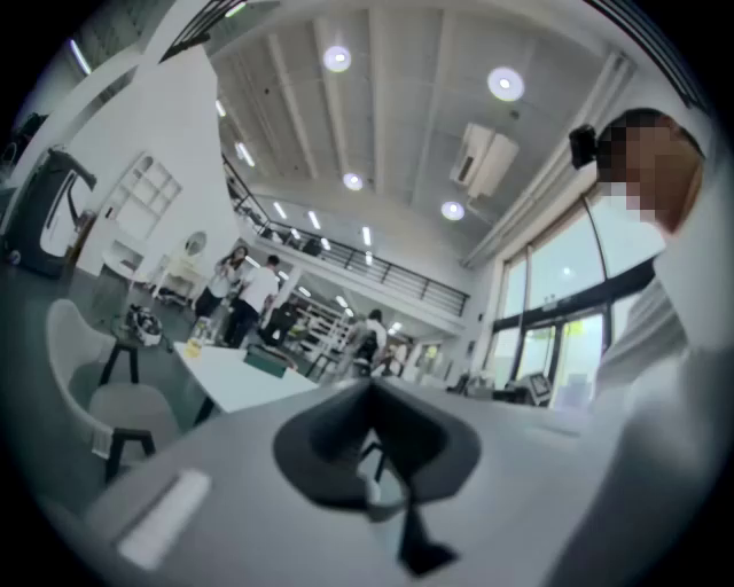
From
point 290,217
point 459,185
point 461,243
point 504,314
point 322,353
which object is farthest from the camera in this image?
point 290,217

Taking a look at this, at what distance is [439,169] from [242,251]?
5.002m

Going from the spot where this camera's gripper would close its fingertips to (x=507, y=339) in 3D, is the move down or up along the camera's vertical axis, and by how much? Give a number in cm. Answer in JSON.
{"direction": "down", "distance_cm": 88.0}

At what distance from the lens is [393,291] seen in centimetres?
458.3

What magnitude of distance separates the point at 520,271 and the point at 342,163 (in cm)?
621.7

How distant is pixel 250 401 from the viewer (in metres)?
0.508

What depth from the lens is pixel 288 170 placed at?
602.7 centimetres

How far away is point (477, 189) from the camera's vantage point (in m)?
3.123

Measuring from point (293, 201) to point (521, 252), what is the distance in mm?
7695

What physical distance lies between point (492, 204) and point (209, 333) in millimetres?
6801

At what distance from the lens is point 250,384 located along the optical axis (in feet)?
2.032

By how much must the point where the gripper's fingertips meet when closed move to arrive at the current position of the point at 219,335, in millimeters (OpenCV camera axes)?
(-2665, 707, 2374)

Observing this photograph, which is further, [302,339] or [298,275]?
[298,275]

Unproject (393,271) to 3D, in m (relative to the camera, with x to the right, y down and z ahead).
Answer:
(0.771, -0.658, 5.124)

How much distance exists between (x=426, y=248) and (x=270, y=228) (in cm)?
580.5

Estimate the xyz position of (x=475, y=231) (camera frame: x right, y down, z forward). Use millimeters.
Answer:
(3445, -2000, 4871)

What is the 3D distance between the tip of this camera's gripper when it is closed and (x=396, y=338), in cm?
681.1

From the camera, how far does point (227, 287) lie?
7.443 ft

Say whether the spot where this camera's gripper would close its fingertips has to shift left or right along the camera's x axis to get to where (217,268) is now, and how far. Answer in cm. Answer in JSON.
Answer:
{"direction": "left", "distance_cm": 227.2}

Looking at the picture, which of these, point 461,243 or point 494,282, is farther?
point 461,243

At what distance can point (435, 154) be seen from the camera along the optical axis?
11.731 feet

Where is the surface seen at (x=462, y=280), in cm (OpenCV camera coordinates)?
(289.2, -38.8, 490.0)

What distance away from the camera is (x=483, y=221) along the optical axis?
174.20 inches

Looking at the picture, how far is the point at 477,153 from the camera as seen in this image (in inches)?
92.03

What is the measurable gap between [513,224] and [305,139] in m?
6.689

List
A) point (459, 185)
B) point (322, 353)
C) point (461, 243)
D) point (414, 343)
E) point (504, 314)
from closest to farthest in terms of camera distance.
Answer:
point (322, 353)
point (504, 314)
point (459, 185)
point (461, 243)
point (414, 343)

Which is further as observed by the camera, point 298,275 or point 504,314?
point 298,275
